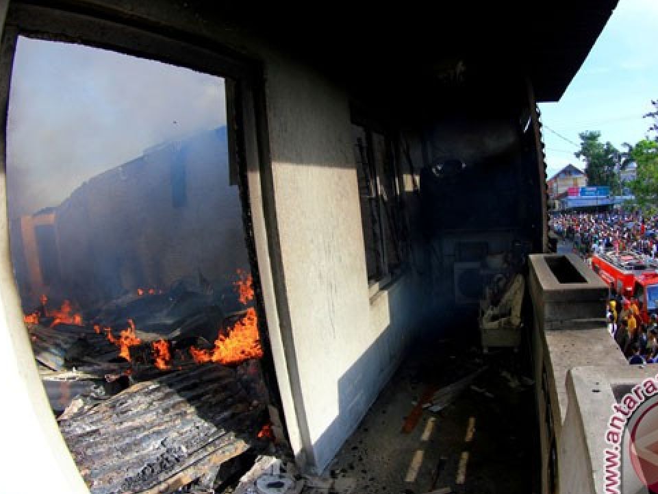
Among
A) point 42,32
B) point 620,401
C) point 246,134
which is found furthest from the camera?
point 246,134

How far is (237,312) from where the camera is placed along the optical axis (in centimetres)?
934

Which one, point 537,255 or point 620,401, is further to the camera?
point 537,255

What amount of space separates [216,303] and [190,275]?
4.24m

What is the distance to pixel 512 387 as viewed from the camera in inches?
265

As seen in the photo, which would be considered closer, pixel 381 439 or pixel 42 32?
pixel 42 32

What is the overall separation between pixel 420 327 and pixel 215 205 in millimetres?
7704

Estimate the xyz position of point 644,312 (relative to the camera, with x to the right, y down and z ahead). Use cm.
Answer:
(897, 187, 1286)

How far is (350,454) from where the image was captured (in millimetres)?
5315

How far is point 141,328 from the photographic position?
991 centimetres

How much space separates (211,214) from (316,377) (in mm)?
10240

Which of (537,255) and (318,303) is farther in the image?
(537,255)

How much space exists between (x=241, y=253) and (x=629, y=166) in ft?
238

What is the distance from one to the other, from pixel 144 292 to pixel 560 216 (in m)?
58.1

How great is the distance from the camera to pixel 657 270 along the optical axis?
1541 centimetres

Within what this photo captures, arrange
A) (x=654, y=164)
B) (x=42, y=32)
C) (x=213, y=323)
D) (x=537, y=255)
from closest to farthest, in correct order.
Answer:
1. (x=42, y=32)
2. (x=537, y=255)
3. (x=213, y=323)
4. (x=654, y=164)

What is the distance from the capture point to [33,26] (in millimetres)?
2930

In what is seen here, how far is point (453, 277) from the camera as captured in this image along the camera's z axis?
10542 millimetres

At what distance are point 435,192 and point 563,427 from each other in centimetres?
858

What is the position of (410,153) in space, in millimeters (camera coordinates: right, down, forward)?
(1840, -2112, 10472)

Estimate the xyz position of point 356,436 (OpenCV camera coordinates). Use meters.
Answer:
(0.34, 2.33, 5.72)

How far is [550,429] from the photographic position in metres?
3.45

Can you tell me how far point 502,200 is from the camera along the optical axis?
33.6 feet
